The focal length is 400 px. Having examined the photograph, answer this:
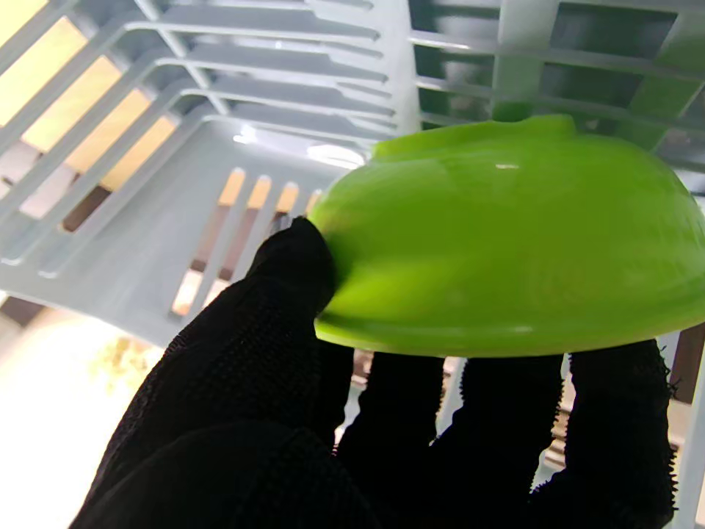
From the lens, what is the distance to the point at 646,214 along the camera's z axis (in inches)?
3.45

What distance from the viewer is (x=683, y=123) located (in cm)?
13.0

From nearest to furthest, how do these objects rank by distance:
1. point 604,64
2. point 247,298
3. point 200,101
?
point 247,298, point 604,64, point 200,101

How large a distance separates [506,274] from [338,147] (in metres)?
0.161

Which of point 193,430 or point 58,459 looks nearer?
point 193,430

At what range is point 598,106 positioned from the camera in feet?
0.449

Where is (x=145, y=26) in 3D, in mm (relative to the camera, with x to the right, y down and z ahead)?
(-90, -104, 178)

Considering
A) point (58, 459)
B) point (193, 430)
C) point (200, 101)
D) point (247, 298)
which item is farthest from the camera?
point (58, 459)

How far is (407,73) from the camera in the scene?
0.151m

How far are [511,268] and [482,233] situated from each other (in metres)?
0.010

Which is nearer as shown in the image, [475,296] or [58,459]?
[475,296]

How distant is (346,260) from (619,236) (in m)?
0.063

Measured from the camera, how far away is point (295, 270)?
9.6 centimetres

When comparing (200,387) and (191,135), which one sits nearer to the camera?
(200,387)

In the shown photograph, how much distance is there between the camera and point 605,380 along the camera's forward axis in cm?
10.0

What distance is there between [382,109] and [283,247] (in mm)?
104

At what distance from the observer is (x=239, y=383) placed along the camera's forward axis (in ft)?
0.215

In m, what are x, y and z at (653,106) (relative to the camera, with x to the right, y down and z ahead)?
(0.099, -0.052, 0.130)

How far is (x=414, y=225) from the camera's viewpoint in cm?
9.6

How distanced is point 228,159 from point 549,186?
0.214 m

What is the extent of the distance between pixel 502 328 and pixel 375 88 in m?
0.120

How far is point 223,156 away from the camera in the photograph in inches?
10.10

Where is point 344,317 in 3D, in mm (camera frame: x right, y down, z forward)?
(-2, 14, 104)
